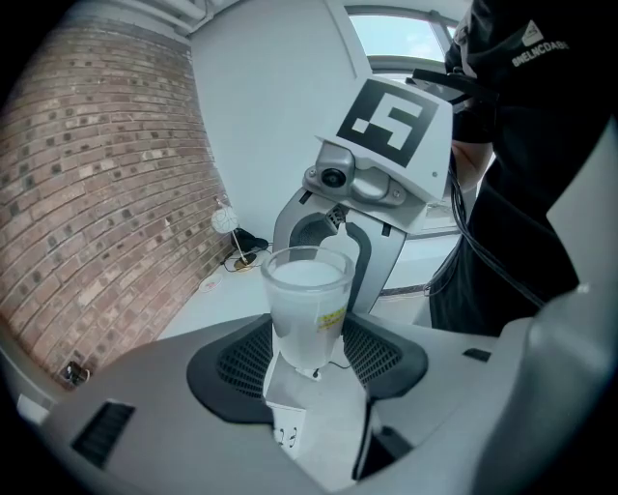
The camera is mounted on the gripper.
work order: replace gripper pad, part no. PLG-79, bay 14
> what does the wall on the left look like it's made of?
it looks like it's made of bricks.
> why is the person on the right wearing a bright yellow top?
they're not, their clothes are black or very dark.
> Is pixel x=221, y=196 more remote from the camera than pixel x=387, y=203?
yes
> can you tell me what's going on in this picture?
a fisheye view shows grey gripper parts around a clear container with something whitish in it, with someone in dark clothes on the right and a brick wall on the left.
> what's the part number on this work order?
PLG-79
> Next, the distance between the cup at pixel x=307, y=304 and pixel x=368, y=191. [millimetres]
82
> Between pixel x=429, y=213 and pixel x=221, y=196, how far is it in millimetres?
1867
